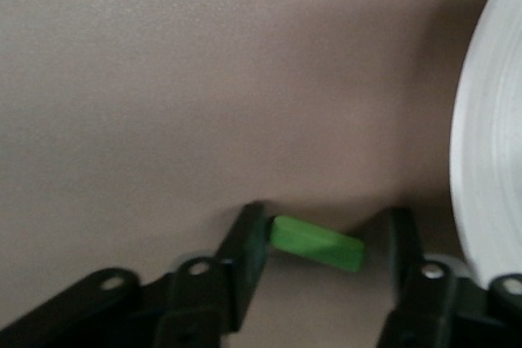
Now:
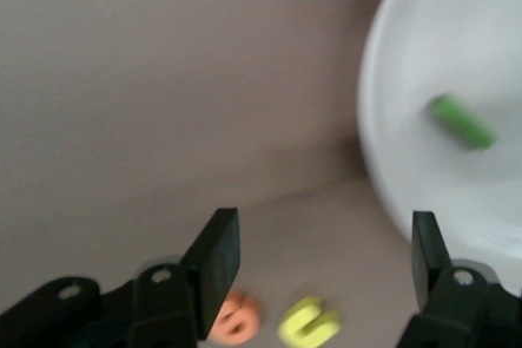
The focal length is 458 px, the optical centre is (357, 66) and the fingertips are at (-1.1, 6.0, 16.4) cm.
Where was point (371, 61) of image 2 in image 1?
[464, 103]
